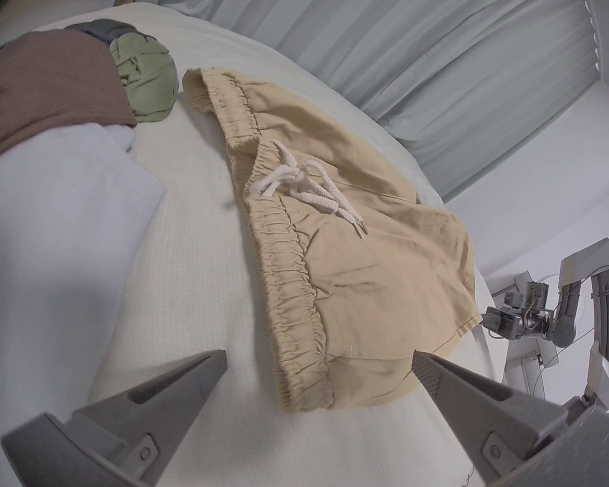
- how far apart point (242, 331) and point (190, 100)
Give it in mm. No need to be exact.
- ~231 millimeters
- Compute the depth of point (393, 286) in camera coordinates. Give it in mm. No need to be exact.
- ~177 millimeters
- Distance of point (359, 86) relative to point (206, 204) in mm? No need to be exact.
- ~1295 millimeters
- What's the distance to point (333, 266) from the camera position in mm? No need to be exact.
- ~143 millimeters
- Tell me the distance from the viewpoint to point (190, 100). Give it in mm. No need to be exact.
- ~171 millimeters
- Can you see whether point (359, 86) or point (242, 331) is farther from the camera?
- point (359, 86)
